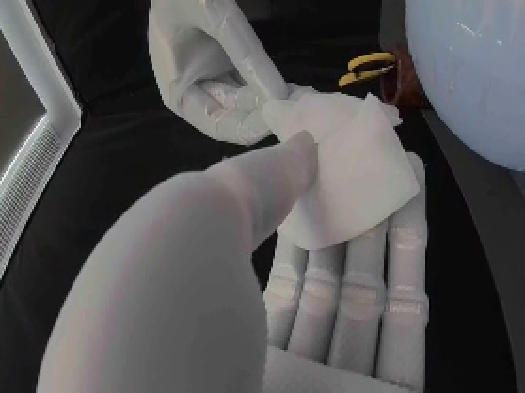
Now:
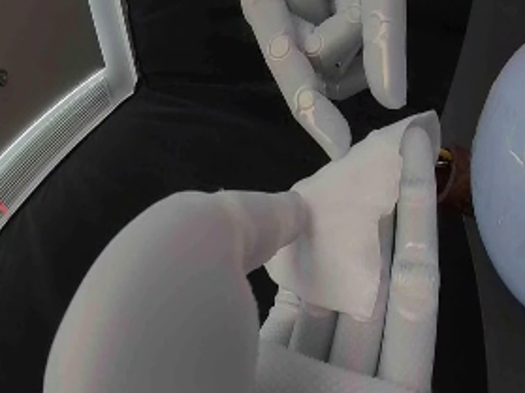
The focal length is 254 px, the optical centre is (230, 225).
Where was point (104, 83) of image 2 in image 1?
[49, 128]
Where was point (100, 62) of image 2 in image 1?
[41, 109]
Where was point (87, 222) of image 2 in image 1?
[67, 270]
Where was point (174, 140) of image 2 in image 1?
[129, 155]
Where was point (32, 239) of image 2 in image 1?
[20, 309]
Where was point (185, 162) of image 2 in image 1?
[145, 172]
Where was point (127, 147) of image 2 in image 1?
[86, 181]
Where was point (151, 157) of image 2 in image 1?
[112, 180]
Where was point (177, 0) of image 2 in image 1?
[100, 19]
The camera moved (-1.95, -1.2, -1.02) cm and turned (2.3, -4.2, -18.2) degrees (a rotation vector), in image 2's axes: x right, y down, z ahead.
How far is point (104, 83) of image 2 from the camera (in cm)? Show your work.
In image 1: (49, 128)
Lens distortion: too large to triangulate
Estimated depth ≈ 126.9 cm
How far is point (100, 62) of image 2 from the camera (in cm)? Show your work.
In image 1: (41, 109)
Lens distortion: too large to triangulate
Estimated depth ≈ 122.2 cm
